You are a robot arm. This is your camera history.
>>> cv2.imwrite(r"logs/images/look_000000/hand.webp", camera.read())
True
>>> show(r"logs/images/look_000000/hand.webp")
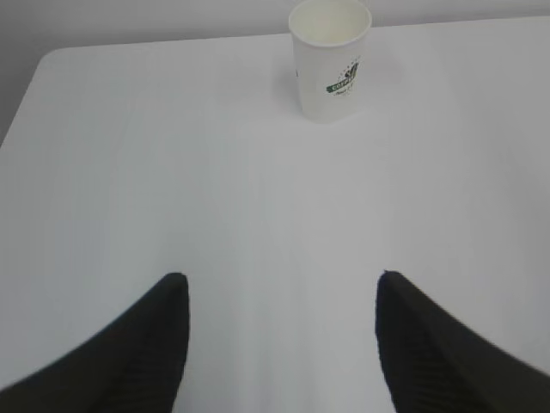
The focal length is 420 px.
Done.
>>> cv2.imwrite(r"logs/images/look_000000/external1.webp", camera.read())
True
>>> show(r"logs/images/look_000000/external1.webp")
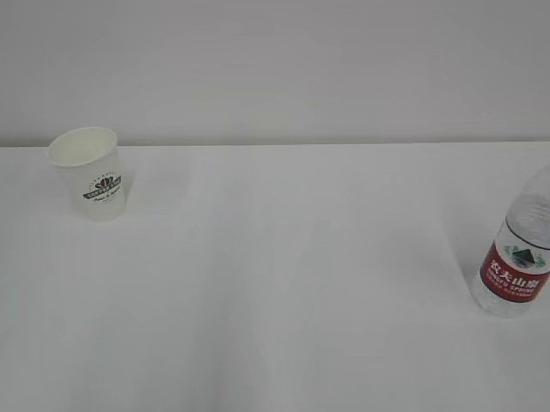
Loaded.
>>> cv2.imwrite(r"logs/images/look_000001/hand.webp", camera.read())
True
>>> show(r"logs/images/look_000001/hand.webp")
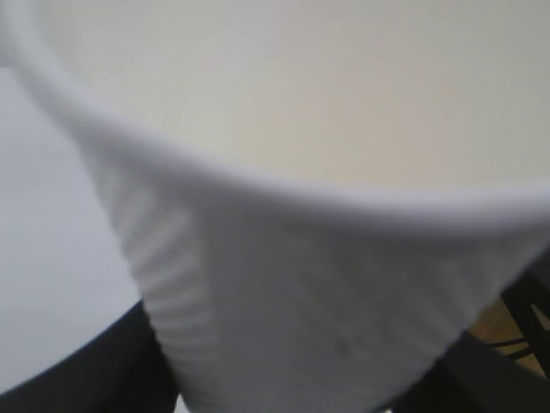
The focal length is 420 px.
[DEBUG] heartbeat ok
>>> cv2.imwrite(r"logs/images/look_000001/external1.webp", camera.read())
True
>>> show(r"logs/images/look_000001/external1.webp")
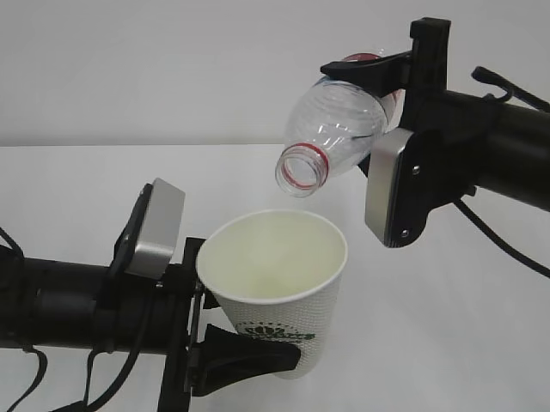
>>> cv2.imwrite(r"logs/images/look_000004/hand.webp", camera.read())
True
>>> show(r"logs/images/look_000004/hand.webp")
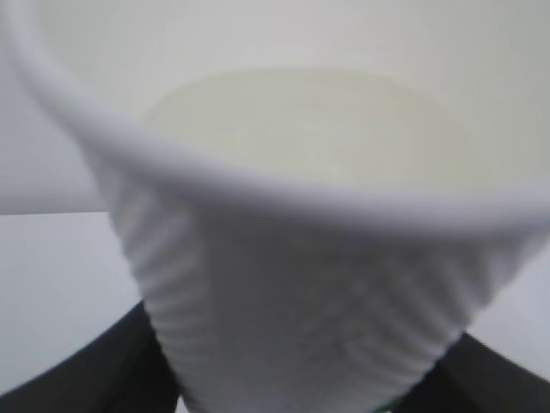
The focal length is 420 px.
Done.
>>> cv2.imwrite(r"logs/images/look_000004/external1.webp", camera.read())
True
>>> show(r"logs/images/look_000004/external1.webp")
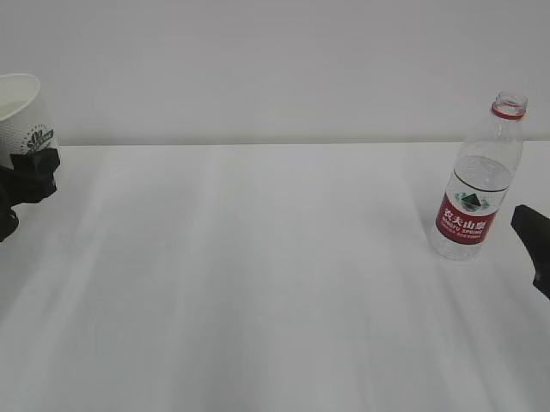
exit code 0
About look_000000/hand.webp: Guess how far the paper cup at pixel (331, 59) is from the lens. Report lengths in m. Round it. ~0.42 metres
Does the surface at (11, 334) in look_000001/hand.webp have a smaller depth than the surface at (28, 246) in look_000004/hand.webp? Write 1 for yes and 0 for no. 1
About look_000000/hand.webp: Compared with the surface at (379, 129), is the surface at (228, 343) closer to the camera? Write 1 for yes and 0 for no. 1
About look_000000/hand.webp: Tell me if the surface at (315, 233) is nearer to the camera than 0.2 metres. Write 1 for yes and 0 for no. 0
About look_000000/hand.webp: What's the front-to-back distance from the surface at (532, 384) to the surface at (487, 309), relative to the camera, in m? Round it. ~0.30 metres
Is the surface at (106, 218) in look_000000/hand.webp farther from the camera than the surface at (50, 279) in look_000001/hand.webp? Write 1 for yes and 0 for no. 1
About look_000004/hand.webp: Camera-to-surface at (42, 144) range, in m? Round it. ~0.33 metres
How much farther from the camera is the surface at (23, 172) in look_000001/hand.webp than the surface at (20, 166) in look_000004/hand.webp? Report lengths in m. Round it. 0.06 metres
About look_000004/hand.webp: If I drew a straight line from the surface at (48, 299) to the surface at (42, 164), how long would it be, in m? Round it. ~0.12 metres
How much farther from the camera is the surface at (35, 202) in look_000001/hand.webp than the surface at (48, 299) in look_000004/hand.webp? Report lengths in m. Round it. 0.10 metres
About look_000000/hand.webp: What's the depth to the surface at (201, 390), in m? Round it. ~0.34 metres
